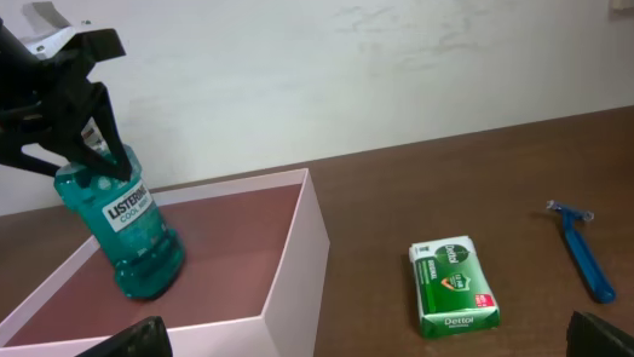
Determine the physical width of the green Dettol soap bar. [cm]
5.2cm

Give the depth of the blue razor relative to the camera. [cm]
29.3cm

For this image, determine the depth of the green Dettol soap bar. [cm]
28.8cm

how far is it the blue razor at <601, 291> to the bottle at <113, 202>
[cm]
39.8cm

